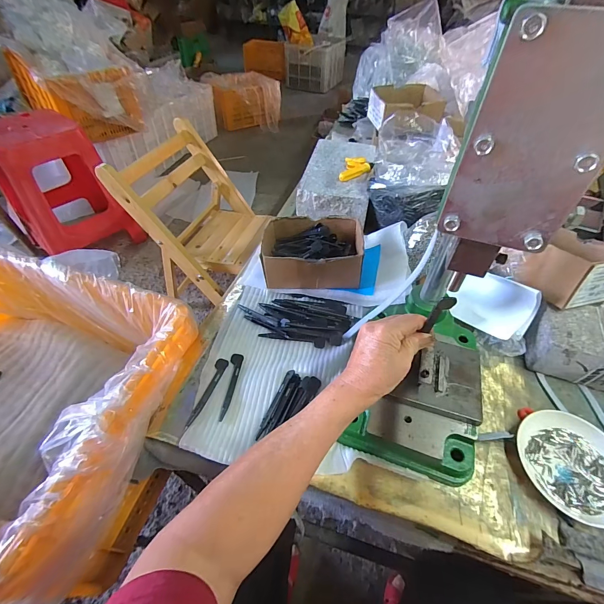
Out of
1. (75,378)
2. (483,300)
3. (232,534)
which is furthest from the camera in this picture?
(75,378)

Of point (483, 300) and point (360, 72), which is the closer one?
point (483, 300)

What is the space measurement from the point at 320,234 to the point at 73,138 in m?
1.01

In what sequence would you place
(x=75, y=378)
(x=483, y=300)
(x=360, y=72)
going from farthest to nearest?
(x=360, y=72), (x=75, y=378), (x=483, y=300)

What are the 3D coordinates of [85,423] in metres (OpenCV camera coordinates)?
(-0.230, 0.129, 0.347)

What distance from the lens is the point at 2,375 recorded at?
22.06 inches

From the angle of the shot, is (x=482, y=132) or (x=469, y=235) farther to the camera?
(x=469, y=235)

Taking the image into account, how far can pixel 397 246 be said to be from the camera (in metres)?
0.55

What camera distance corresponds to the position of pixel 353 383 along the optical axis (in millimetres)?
319

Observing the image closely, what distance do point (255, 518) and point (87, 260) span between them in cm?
59.9

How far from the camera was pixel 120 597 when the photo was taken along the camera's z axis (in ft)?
0.67

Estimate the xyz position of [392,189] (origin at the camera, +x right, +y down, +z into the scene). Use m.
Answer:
(0.161, -0.199, 0.573)

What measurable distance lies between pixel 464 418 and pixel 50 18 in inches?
68.24

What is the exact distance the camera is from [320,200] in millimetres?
622

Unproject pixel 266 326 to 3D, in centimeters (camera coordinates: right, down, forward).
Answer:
(-5.3, 3.8, 48.7)

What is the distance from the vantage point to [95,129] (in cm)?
127.1

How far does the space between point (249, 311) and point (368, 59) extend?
98.7 centimetres

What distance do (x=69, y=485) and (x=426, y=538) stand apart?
35.8 cm

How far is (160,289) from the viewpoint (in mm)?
1260

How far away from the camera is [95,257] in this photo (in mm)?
673

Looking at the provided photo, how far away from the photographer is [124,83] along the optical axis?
1.24 m

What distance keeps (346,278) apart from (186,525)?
37.9cm

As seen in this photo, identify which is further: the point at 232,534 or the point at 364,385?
the point at 364,385
